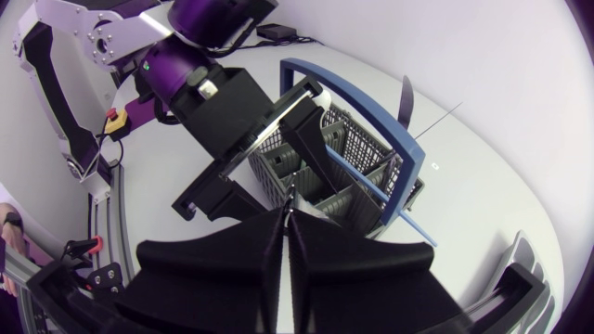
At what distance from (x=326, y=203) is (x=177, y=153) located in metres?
0.372

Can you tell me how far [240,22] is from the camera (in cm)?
12.0

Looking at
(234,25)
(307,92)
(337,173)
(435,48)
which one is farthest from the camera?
(435,48)

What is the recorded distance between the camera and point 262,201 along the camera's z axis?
349 millimetres

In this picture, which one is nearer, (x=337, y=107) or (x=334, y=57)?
(x=337, y=107)

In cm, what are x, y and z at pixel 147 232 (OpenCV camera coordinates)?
(-26.1, 14.1, 30.8)

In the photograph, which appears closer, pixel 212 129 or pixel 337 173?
pixel 212 129

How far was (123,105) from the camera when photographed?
2.148 feet

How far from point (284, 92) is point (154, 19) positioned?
20.5cm

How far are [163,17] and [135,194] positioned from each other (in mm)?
397

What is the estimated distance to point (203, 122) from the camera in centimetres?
9.4

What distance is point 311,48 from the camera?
2.788 ft

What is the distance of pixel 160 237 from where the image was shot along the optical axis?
304mm

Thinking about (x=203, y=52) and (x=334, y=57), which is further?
(x=334, y=57)

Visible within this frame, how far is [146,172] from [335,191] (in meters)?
0.430

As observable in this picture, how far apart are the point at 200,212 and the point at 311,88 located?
0.286 meters

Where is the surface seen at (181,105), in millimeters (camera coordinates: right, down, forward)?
(-60, -28, 105)

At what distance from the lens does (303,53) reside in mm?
810

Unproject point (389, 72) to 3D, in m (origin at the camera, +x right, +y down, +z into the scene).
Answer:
(0.370, -0.307, 0.669)

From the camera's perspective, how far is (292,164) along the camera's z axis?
0.302m

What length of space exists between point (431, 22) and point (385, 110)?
568 mm

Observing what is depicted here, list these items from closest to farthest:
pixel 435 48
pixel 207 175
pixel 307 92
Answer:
pixel 207 175, pixel 307 92, pixel 435 48

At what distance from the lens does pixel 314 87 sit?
0.178 metres
